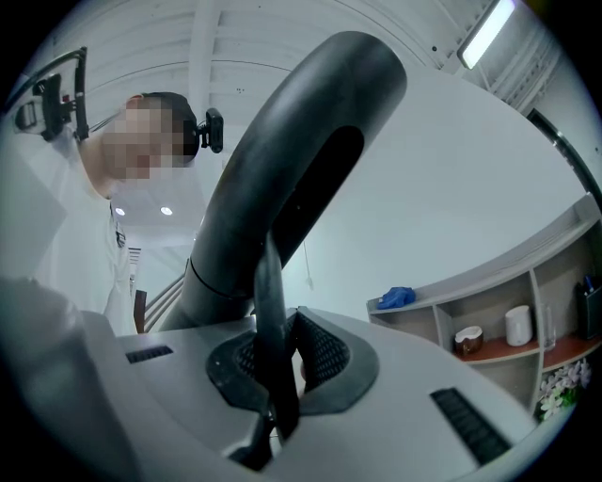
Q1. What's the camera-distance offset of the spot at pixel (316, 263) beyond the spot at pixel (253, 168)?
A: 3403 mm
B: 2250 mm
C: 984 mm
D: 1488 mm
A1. D

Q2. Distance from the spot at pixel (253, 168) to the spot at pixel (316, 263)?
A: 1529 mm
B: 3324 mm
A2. A

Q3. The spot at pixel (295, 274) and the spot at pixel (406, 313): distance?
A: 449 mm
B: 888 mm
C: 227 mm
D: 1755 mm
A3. D

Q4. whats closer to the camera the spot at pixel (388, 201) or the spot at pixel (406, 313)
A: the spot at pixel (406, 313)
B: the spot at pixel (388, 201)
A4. A

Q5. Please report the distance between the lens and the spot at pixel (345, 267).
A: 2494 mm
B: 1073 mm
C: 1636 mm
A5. B

